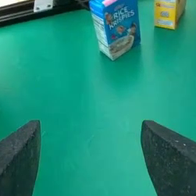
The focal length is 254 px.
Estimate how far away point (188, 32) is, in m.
0.497
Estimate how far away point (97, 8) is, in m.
0.419
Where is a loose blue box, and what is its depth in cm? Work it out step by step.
Position in the image: (115, 19)
Edge pixels: (93, 26), (138, 15)
Size in the image = √((138 - 93)² + (26 - 15)²) = 46 px
Real size ≈ 8.3 cm
Distance from the camera = focal length × real size / size in the image = 254 × 8.3 / 46 = 45.8 cm
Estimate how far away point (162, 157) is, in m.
0.086
